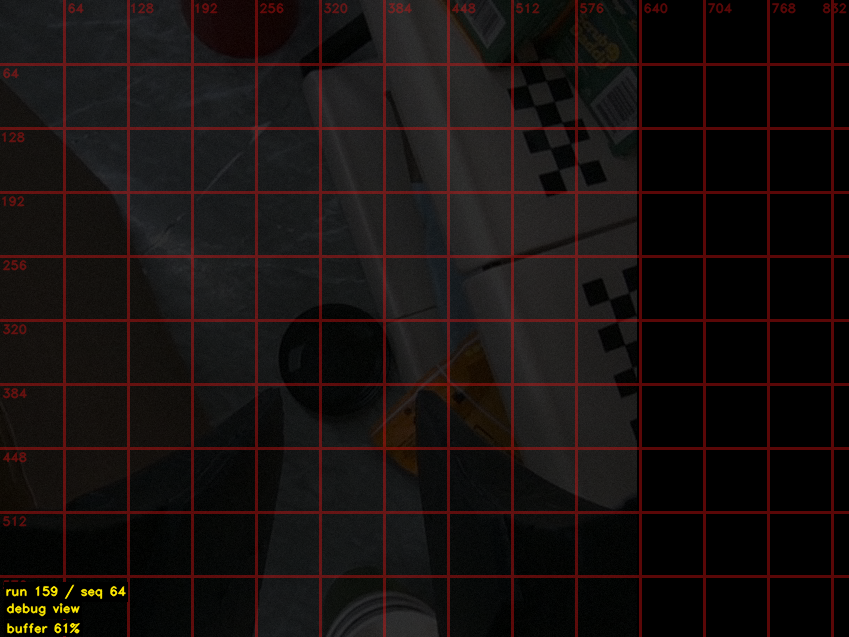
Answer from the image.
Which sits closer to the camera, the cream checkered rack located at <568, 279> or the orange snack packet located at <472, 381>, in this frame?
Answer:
The cream checkered rack.
